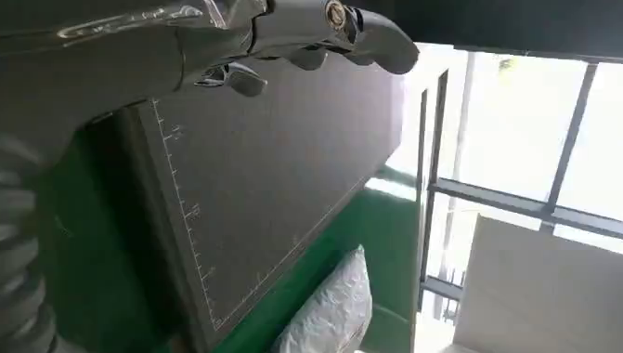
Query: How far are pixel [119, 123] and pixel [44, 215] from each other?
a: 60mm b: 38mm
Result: a
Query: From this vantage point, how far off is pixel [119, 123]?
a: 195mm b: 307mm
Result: a
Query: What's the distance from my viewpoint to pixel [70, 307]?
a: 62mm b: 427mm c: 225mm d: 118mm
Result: c
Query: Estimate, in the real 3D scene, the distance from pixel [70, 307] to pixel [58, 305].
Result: 7mm
